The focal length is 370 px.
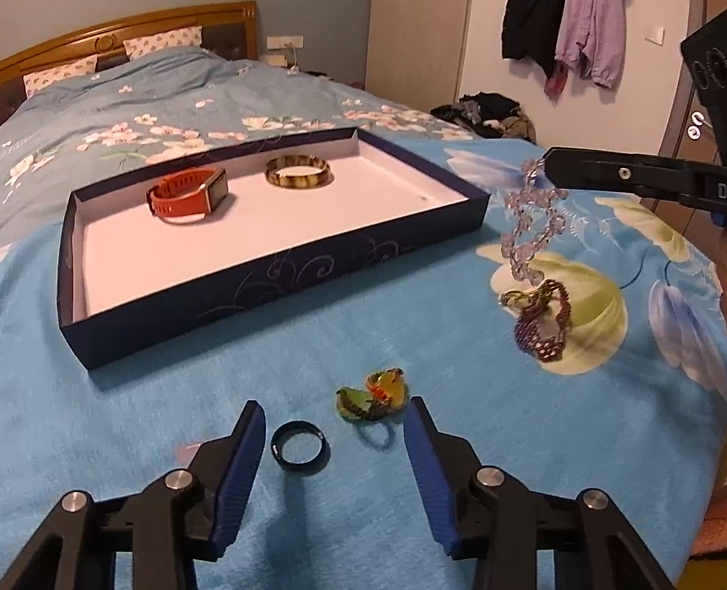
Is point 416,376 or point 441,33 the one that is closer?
point 416,376

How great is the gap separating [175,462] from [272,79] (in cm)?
150.9

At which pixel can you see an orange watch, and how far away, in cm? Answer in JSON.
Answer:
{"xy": [188, 201], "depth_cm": 24.7}

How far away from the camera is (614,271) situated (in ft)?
0.894

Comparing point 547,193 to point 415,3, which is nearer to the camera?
point 547,193

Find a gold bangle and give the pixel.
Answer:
(298, 172)

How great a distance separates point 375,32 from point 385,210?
103.65 inches

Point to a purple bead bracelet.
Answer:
[541, 325]

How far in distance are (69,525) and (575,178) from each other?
0.218m

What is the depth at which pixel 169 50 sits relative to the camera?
4.589 ft

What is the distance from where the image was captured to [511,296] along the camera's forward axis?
0.231 metres

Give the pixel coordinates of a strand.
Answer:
[530,227]

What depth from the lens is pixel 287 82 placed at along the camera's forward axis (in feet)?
3.945

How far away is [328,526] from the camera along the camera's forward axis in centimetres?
11.5

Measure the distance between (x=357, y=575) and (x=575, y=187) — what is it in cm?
18.8

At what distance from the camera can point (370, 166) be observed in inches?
14.54

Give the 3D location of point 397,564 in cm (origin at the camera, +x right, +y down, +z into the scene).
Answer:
(1.4, 9.5, 10.5)

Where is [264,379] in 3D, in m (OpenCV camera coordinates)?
(-0.045, 0.039, 0.162)

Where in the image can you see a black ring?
(300, 447)

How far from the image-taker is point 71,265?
17.8 centimetres

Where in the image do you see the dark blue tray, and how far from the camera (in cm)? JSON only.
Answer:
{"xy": [269, 282], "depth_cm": 19.2}

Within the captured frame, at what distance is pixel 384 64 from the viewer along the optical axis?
2247mm

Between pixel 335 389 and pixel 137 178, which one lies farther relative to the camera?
pixel 137 178
